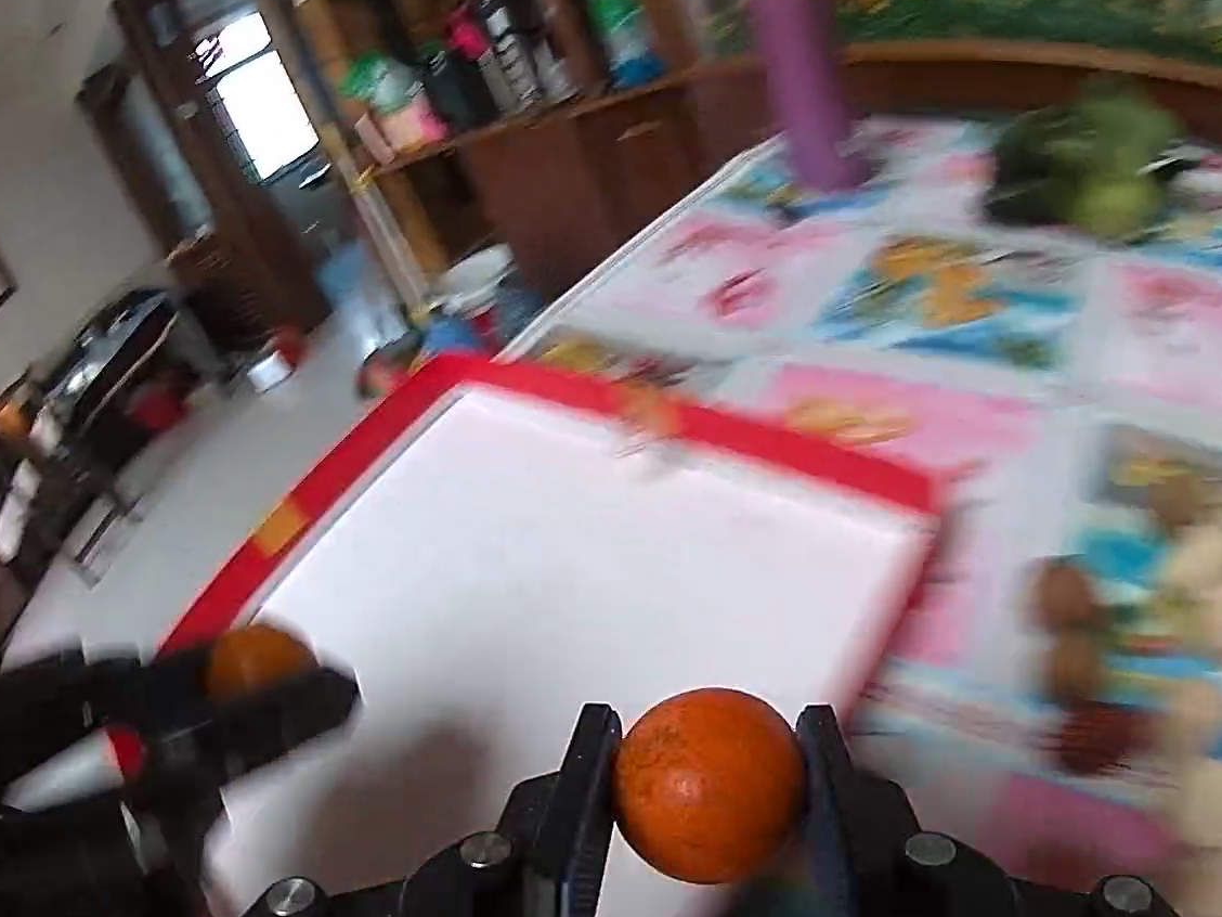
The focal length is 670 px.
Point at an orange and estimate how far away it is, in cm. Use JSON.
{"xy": [705, 773], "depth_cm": 9.8}
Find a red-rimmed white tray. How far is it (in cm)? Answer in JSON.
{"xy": [501, 567], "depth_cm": 24.5}
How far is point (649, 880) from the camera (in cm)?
16.0
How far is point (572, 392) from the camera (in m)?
0.276
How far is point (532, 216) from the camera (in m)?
1.464
